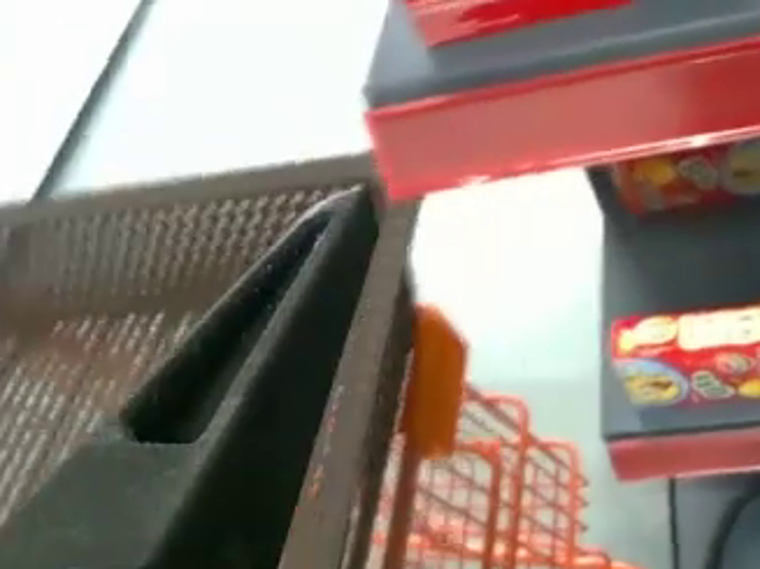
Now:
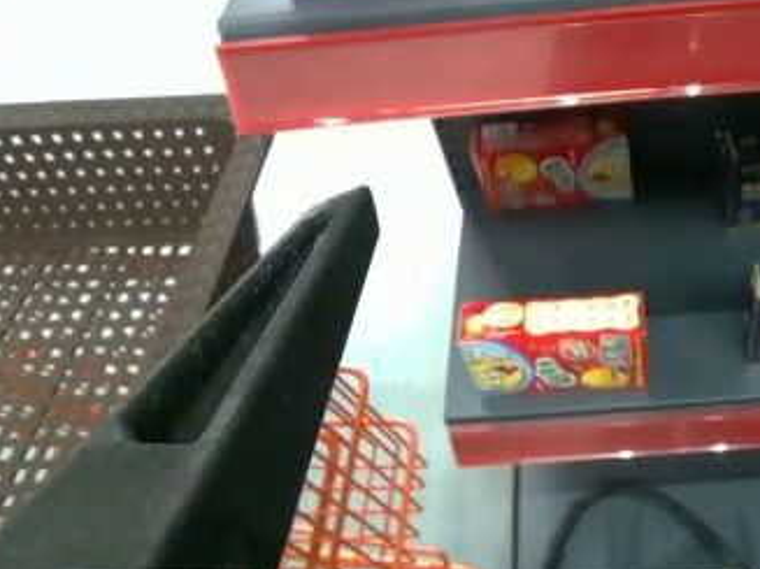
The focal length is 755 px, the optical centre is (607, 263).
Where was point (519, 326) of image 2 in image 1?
[672, 342]
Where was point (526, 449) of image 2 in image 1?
[680, 463]
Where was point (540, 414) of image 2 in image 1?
[694, 428]
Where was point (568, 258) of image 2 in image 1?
[715, 262]
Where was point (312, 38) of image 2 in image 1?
[453, 97]
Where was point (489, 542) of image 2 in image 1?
[651, 541]
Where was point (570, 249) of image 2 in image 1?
[717, 252]
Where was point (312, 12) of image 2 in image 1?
[452, 70]
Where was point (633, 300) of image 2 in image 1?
out of view
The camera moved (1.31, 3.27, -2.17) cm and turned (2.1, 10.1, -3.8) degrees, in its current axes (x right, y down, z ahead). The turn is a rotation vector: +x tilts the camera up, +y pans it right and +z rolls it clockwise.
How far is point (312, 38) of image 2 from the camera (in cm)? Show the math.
Same point in image 1: (453, 97)
Lens distortion: small
With the camera's turn undone = (453, 97) rotated by (-2.1, -10.1, 3.8) degrees = (321, 103)
Shift in y = 103 − 38 = 65 px
Pixels from centre = 103 − 263 = -160 px
Depth = (focal length × move down − pixels from centre × move ahead) ÷ shift = (755 × 3.27 − (-160) × (-2.17)) ÷ 65 = (2468.85 − 347.2) ÷ 65 = 2121.65 ÷ 65 = 32.6 cm
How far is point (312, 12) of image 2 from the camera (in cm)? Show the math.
Same point in image 1: (452, 70)
Lens distortion: small
With the camera's turn undone = (452, 70) rotated by (-2.1, -10.1, 3.8) degrees = (322, 75)
Shift in y = 75 − 12 = 63 px
Pixels from centre = 75 − 263 = -188 px
Depth = (focal length × move down − pixels from centre × move ahead) ÷ shift = (755 × 3.27 − (-188) × (-2.17)) ÷ 63 = (2468.85 − 407.96) ÷ 63 = 2060.89 ÷ 63 = 32.7 cm
